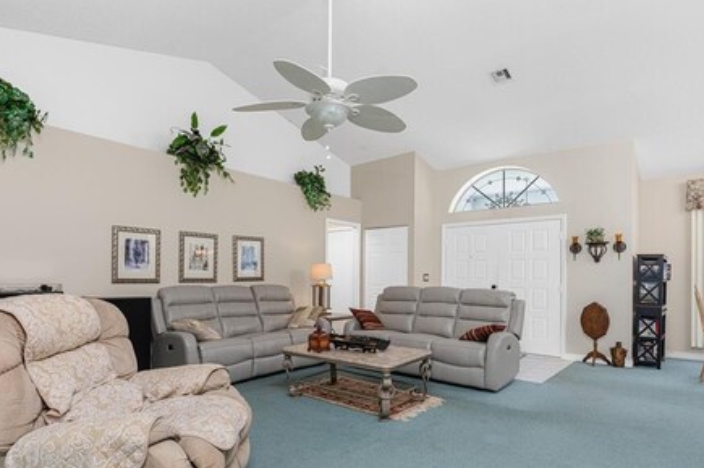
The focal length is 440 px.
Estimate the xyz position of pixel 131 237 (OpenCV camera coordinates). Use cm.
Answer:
(-233, 5, 464)

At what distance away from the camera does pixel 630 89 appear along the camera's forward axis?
4694mm

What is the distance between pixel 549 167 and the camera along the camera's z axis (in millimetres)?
6208

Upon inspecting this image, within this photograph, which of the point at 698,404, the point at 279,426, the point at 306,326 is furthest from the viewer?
the point at 306,326

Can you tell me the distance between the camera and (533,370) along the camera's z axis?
5089 mm

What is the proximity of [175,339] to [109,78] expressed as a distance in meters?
2.75

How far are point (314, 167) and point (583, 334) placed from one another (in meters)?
4.52

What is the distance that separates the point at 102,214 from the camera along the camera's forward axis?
445 cm

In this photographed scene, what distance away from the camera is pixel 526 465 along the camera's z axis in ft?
8.12

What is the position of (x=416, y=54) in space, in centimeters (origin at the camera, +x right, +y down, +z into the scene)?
(67, -184, 472)

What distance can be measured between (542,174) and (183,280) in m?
5.00

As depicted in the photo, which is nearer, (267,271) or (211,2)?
(211,2)

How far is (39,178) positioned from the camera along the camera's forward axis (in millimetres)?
4004

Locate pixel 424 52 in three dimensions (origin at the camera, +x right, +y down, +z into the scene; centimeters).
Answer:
(75, -184, 468)

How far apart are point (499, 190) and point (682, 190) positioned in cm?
238

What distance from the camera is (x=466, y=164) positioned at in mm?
6922

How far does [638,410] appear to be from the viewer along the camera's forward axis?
11.7 ft

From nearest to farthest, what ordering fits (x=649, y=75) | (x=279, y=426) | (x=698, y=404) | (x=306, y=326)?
(x=279, y=426)
(x=698, y=404)
(x=649, y=75)
(x=306, y=326)

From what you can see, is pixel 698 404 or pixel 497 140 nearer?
pixel 698 404

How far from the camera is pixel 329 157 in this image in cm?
724

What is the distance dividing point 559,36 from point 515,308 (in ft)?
8.64

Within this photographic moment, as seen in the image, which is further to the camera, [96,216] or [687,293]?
[687,293]

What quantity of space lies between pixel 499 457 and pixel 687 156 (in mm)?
5075
